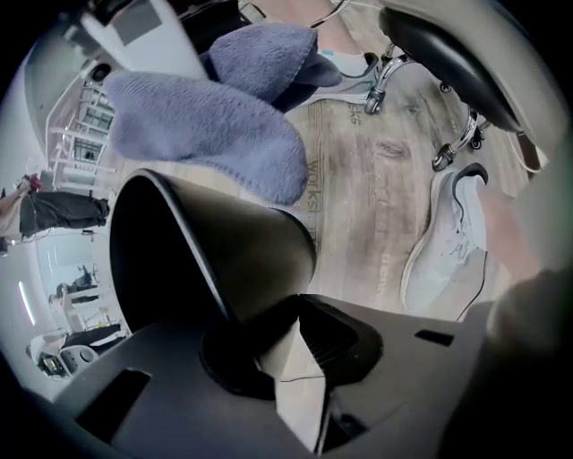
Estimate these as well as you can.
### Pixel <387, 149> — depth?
9 in

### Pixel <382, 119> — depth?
9 in

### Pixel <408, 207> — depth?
9 in

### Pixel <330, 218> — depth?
11 in

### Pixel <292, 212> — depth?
11 in

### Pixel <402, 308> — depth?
9 in

